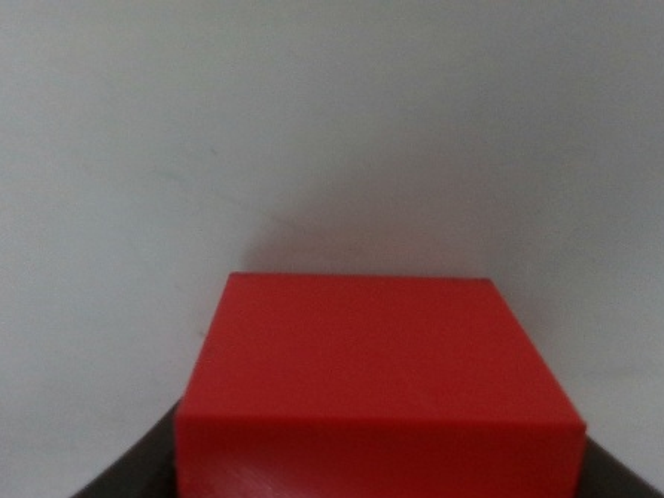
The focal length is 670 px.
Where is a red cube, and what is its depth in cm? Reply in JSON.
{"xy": [377, 401], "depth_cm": 8.6}
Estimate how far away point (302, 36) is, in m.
0.121
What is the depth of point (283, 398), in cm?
8.6
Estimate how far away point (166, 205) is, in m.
0.127
